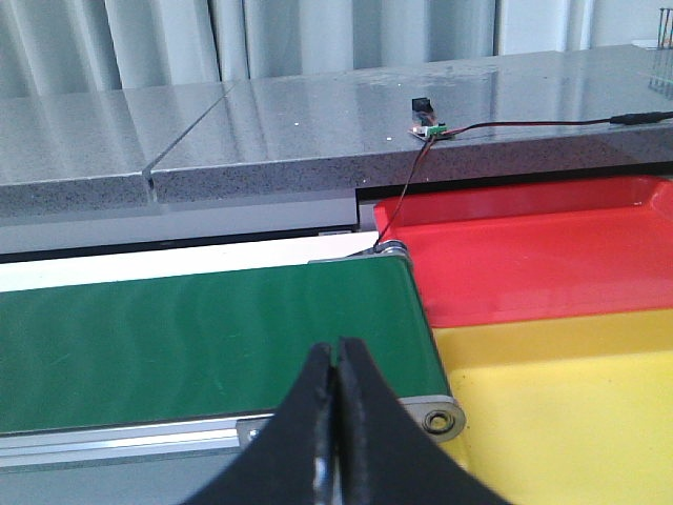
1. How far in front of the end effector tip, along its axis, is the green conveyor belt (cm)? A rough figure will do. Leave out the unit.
18
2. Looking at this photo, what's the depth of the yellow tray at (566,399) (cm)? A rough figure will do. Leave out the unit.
34
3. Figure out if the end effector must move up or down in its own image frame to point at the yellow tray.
down
